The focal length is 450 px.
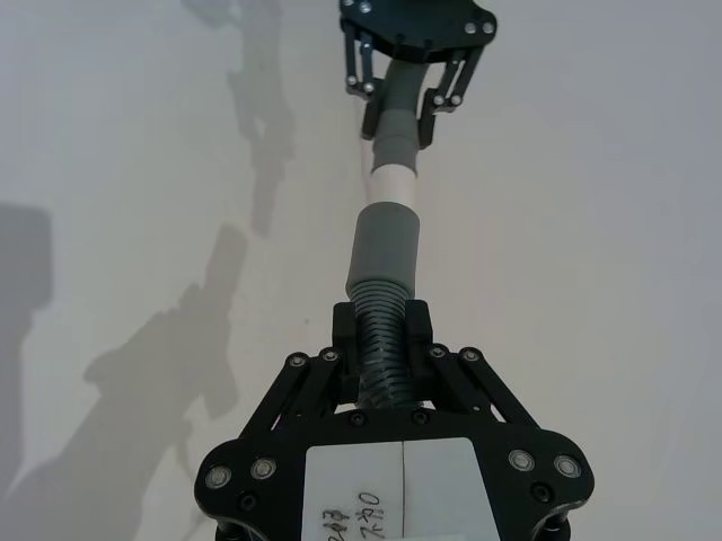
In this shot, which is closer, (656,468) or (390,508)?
(390,508)

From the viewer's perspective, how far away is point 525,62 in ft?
1.717

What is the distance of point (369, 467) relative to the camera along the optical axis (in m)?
0.099

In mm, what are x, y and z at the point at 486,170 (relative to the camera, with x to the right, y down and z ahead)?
(142, -115, 509)

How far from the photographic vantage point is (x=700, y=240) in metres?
0.419

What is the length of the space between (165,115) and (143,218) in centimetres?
6.8

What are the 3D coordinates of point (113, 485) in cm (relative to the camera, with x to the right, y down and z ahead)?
(-11.3, 9.7, 19.8)

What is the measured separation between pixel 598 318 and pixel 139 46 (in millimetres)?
436

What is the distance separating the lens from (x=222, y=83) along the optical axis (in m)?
0.302

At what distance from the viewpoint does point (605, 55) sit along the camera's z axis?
0.496 metres

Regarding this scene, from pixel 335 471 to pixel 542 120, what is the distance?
0.508 metres

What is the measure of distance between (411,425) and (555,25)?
0.564 m

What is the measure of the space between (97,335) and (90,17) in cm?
17.8

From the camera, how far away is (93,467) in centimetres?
19.3

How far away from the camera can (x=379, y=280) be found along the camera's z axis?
0.561ft

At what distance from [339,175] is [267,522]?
13.13 inches

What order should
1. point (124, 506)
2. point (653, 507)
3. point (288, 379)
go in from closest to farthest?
point (288, 379) → point (124, 506) → point (653, 507)

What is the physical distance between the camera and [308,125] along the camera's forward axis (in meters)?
0.371

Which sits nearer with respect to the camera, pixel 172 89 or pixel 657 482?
pixel 172 89

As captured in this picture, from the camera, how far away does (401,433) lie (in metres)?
0.109

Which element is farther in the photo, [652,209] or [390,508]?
[652,209]

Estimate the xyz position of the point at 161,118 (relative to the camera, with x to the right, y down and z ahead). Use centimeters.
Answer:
(-11.7, -8.8, 25.6)

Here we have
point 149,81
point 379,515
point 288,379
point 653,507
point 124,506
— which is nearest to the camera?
point 379,515
